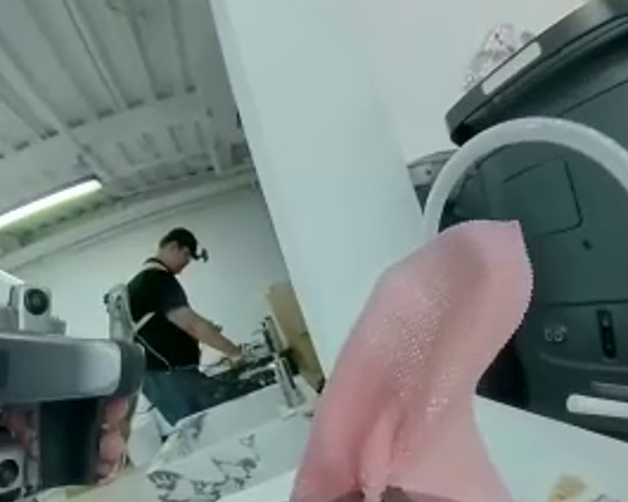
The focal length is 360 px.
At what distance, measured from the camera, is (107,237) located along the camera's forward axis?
12.605ft

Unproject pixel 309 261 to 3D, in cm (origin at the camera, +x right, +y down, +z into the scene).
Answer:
(-0.8, 1.7, 59.5)

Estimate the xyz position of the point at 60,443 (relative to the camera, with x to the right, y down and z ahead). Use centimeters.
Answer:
(-14.4, 9.8, 16.3)

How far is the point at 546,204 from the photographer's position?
546 millimetres

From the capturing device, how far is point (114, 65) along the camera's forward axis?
2.232 meters

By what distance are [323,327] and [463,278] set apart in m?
0.475

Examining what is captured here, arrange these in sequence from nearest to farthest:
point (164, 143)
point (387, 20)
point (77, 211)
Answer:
point (387, 20), point (164, 143), point (77, 211)

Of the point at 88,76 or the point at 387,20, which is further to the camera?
the point at 88,76

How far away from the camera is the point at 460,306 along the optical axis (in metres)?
0.121

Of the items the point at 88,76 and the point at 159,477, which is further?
the point at 88,76

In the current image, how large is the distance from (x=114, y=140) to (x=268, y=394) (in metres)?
2.541

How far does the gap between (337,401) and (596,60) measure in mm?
592

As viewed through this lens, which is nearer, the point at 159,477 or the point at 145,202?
the point at 159,477

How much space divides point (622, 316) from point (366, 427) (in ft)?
1.851

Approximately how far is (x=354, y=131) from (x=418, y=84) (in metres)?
1.313

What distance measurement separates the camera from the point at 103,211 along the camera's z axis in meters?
3.905

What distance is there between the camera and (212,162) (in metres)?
3.825

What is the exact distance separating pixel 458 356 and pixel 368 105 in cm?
63.1

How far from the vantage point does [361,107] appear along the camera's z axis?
65.7 centimetres

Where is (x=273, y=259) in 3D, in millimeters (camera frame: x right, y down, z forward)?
(-442, 86, 3967)

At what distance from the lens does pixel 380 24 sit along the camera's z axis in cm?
171.9

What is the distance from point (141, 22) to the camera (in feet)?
6.462

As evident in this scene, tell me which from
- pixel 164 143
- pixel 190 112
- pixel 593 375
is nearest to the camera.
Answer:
pixel 593 375
